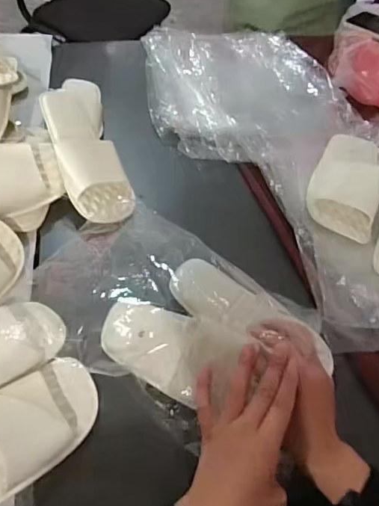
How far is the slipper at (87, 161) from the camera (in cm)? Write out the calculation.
Edges: (68, 80), (117, 223)
Real span across the view ≈ 25.7 cm
Apparent span = √((117 − 68)² + (223 − 80)²) = 151 px
Focal length ≈ 440 px
Distance from the camera = focal length × real span / apparent span = 440 × 25.7 / 151 = 74.9 cm
